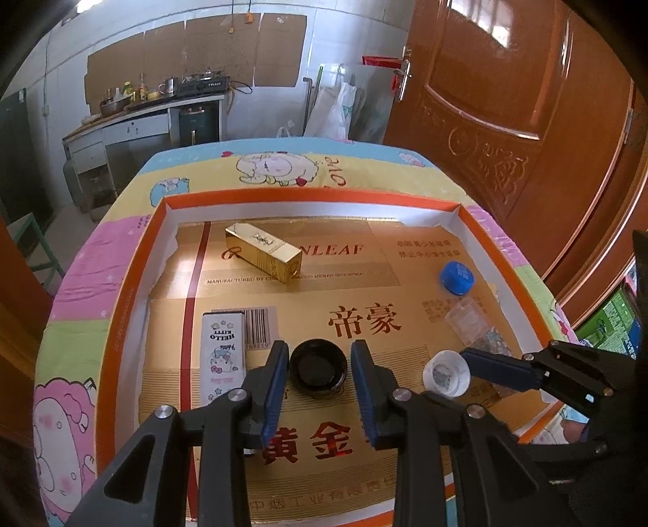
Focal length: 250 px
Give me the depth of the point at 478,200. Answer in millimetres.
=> About 561 mm from the camera.
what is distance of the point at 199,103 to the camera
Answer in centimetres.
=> Approximately 106.7 cm.
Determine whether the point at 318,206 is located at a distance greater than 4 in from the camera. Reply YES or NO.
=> YES
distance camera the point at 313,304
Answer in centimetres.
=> 15.9 cm, roughly.
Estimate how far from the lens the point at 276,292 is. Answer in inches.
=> Around 6.4 in.
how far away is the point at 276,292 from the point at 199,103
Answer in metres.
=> Looks like 1.579 m.
